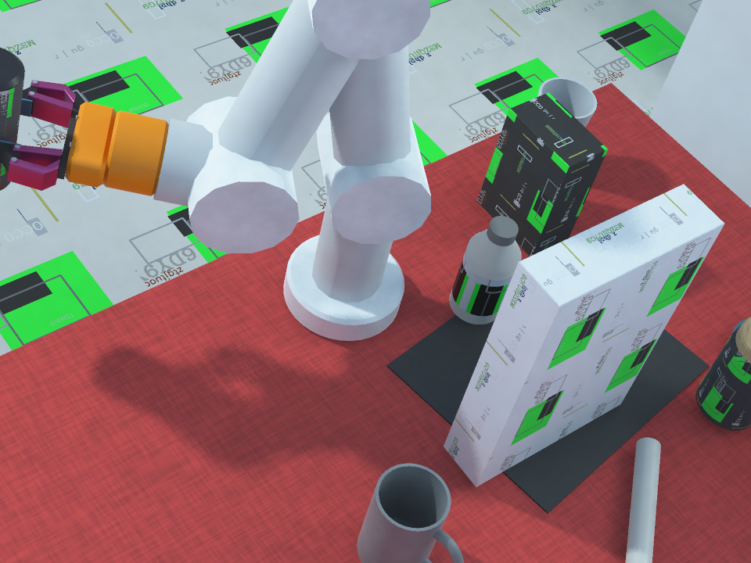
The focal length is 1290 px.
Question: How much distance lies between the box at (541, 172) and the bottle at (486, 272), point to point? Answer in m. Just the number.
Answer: 0.14

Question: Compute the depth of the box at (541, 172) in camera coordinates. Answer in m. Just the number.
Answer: 1.39

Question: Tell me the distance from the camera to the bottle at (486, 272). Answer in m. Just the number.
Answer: 1.32

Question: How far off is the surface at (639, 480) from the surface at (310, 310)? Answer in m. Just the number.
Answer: 0.37

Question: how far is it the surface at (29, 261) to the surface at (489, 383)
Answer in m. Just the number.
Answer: 1.29

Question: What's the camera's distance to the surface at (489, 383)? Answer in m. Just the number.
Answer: 1.17

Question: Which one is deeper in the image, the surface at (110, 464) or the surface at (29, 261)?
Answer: surface at (29, 261)

